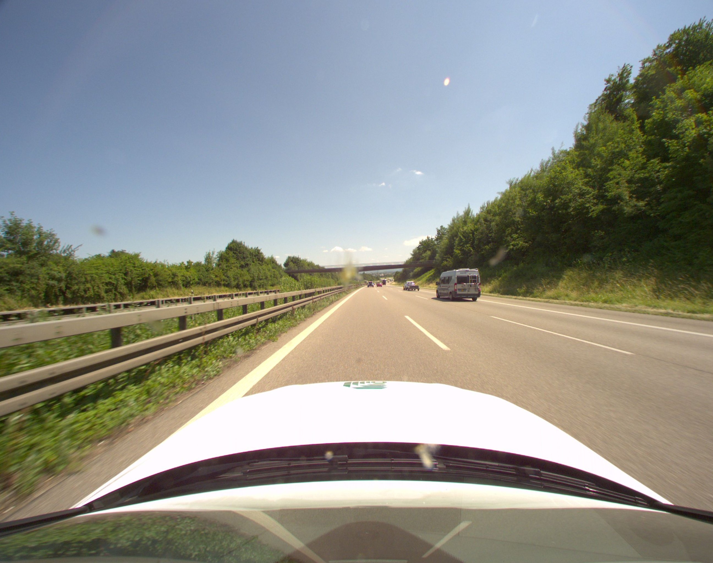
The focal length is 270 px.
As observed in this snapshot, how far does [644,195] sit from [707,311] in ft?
42.8

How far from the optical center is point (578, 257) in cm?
2551

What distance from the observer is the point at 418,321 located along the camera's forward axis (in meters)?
10.0

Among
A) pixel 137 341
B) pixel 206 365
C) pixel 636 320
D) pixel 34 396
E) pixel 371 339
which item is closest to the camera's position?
pixel 34 396

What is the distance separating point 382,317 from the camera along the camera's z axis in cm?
1138

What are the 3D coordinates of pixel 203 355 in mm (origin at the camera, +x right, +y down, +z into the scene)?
(-3016, 1431, 5106)

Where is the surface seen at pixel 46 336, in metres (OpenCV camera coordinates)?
(-3.26, 0.58, 2.75)

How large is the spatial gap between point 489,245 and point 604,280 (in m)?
26.9

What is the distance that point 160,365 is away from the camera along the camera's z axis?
4.17m

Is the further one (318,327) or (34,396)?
(318,327)

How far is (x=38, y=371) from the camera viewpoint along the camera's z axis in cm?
249

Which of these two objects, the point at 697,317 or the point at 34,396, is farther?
the point at 697,317

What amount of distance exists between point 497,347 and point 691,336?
574cm

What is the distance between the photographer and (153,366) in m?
4.15

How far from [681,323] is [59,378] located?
49.8 feet

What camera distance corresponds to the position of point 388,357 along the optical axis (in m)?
5.24

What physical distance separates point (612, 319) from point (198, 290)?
46541 millimetres

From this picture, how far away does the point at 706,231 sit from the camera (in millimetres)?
15362

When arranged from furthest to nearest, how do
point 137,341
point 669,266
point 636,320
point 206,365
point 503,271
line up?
point 503,271
point 669,266
point 636,320
point 206,365
point 137,341

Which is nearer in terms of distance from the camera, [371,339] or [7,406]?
[7,406]

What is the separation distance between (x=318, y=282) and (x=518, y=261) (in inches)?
1176

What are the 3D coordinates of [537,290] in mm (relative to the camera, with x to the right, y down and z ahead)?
(16257, 960, 24693)

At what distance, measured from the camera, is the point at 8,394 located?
91.5 inches
